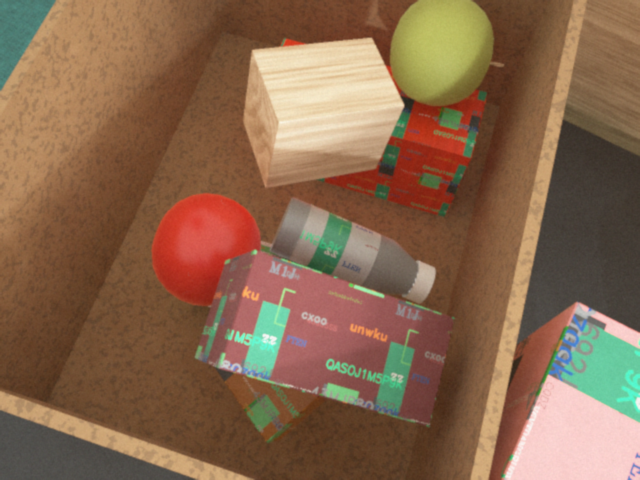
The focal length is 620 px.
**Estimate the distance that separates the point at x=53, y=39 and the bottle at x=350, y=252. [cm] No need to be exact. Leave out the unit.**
23

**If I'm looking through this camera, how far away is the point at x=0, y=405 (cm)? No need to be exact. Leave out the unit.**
28

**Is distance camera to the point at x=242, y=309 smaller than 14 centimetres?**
No.

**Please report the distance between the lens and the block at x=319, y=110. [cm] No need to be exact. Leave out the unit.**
38

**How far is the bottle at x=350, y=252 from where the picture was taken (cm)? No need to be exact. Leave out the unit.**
45

